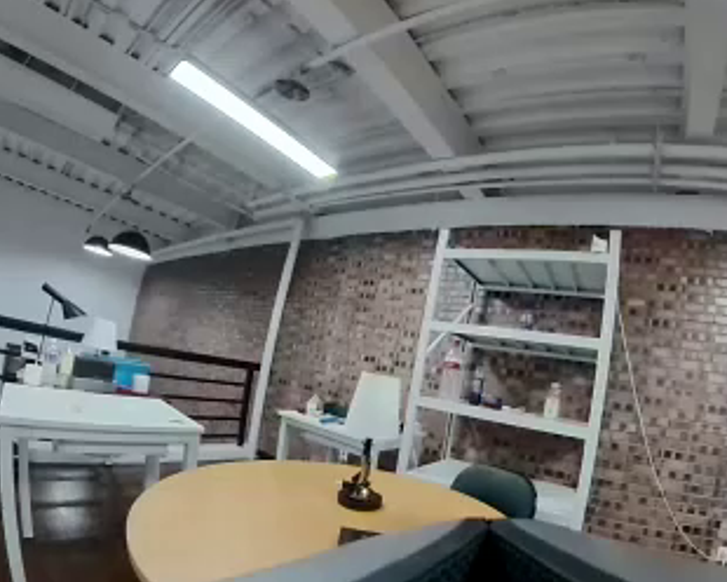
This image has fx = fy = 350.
The depth at pixel (x=575, y=508) is 1.24 meters.
Depth comparison of pixel (x=359, y=400) and pixel (x=277, y=186): the farther is pixel (x=277, y=186).
Comparing pixel (x=172, y=557) with pixel (x=481, y=449), the nearer to the camera is pixel (x=172, y=557).
Between pixel (x=540, y=224) and pixel (x=601, y=158), the one lying at greater depth is pixel (x=540, y=224).
